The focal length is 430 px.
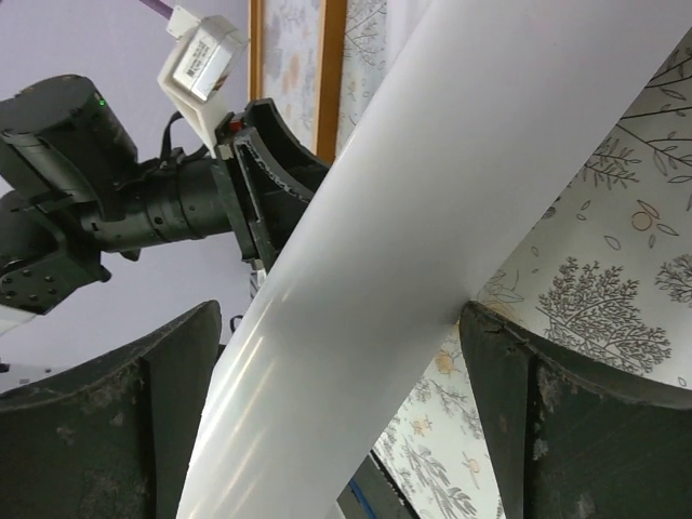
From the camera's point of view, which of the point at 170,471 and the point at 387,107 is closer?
the point at 170,471

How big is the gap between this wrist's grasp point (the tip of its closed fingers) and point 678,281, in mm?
124

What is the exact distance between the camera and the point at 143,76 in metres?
0.700

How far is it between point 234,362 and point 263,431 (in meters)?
0.026

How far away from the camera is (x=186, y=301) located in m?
0.842

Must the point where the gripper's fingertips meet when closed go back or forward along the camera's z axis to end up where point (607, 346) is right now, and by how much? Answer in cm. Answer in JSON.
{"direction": "forward", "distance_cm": 2.9}

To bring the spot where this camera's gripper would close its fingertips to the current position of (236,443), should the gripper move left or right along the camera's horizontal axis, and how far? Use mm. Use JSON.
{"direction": "left", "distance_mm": 35}

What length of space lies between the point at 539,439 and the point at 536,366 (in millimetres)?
16

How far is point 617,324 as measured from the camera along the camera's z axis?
0.173m

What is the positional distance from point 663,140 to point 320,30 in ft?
1.054

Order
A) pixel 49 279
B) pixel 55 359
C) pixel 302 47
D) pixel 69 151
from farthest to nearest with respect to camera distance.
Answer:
pixel 55 359, pixel 302 47, pixel 49 279, pixel 69 151

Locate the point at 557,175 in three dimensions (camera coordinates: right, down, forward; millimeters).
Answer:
(65, -26, 129)

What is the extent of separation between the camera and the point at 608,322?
6.98 inches

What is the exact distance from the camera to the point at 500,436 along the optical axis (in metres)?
0.113

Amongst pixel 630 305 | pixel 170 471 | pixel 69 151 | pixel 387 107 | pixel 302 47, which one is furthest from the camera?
pixel 302 47

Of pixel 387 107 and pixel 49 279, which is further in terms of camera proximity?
pixel 49 279

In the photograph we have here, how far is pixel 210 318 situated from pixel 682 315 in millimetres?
167

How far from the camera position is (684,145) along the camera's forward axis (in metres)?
0.147

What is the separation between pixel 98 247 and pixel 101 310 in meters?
0.562

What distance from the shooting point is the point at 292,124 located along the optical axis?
551 millimetres

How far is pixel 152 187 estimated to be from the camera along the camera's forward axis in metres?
0.284

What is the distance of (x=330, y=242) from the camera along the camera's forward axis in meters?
0.137

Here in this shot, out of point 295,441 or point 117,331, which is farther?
point 117,331

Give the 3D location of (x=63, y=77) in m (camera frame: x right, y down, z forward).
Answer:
(-0.166, -0.109, 0.248)

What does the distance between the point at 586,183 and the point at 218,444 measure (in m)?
0.181

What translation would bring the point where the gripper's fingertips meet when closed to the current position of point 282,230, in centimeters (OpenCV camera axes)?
(-3.9, -3.8, 13.2)

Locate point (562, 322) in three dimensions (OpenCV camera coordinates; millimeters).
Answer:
(103, 29, 198)
